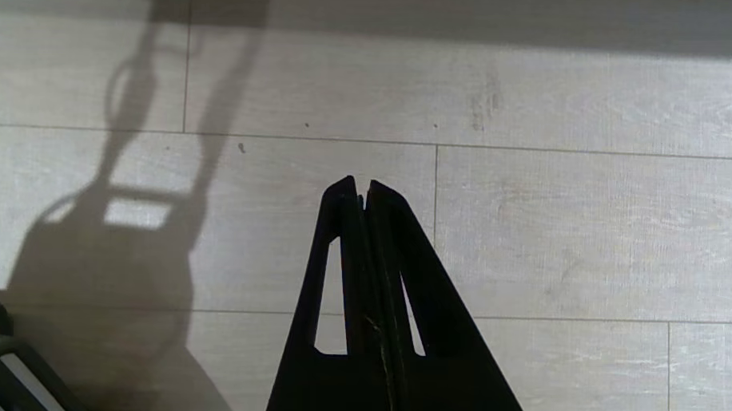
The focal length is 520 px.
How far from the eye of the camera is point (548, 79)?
2.079 feet

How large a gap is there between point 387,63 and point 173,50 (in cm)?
24.5

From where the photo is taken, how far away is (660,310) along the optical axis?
0.64 meters

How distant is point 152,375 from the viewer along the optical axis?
543mm

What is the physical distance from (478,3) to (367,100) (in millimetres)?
178

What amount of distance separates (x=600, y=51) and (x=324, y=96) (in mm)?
338

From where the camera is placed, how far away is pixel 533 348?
2.004ft

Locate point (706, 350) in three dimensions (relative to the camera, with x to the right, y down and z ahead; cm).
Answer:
(40.5, 17.4, 64.5)

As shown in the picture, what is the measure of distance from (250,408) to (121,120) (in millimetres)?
353

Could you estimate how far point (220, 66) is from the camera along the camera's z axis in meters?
0.58

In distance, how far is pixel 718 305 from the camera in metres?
0.65

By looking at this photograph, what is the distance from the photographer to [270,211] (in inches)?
22.67

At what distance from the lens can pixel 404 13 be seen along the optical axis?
613 mm

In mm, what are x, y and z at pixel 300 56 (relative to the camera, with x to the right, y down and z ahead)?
(-78, -172, 592)

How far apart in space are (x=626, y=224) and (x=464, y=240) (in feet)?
0.65

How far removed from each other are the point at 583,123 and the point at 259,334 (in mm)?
454

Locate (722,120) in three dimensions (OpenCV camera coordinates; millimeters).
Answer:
(431, -104, 664)

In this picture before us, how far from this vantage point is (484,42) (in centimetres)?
62.5
